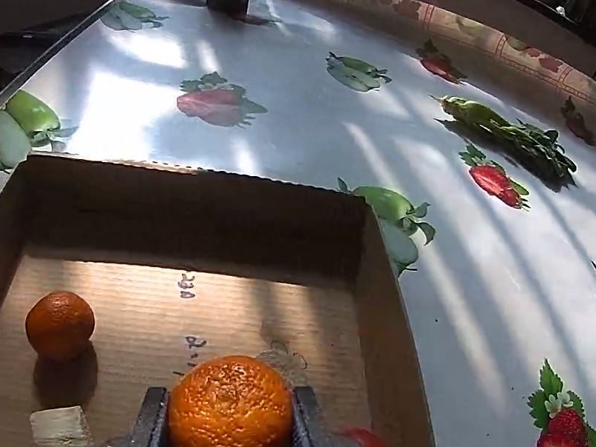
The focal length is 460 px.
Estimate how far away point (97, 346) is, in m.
0.204
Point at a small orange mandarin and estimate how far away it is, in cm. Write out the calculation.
Position in the image: (61, 324)
Edge pixels: (36, 302), (84, 349)
Span in pixels = sqrt((84 - 36)**2 + (349 - 302)**2) = 67 px
True span ~ 2.8 cm
Distance = focal length * true span / span in pixels = 460 * 2.8 / 67 = 19.2 cm
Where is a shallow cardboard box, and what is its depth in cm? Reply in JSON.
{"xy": [193, 267], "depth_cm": 24.1}
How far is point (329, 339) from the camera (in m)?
0.229
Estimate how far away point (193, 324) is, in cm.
22.0
